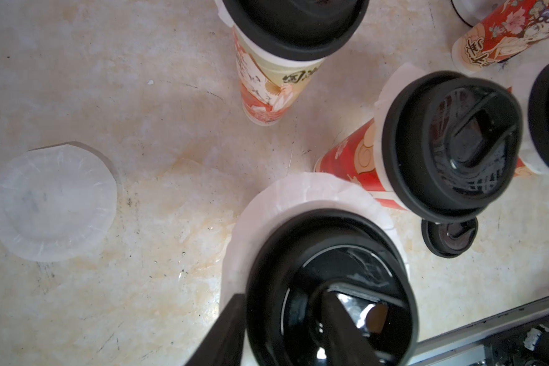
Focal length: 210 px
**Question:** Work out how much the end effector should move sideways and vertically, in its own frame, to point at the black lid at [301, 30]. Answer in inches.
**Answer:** 0.4 inches to the right / 4.2 inches up

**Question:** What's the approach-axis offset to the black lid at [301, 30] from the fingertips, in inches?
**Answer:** 2.7 inches

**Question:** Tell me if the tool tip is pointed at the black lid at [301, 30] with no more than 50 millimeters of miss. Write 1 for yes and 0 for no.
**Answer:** 0

